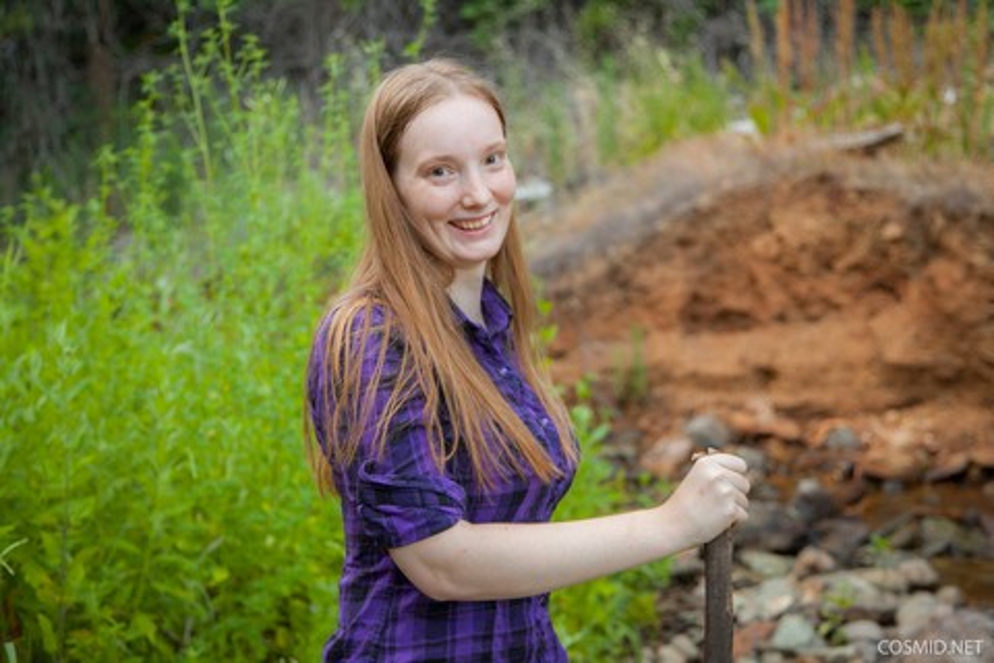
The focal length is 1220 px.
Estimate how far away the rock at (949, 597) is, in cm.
453.9
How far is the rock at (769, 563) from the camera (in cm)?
499.6
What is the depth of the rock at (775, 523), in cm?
521.9
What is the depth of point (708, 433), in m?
6.289
